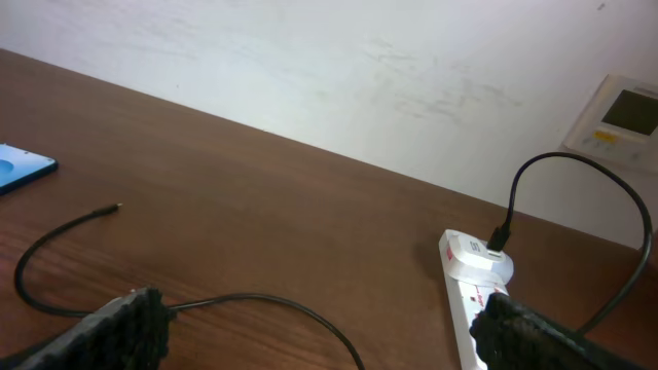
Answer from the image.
Input: Q: how far are the fingertips from the phone at <26, 165> in cm? Return JSON.
Output: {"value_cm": 42.5}
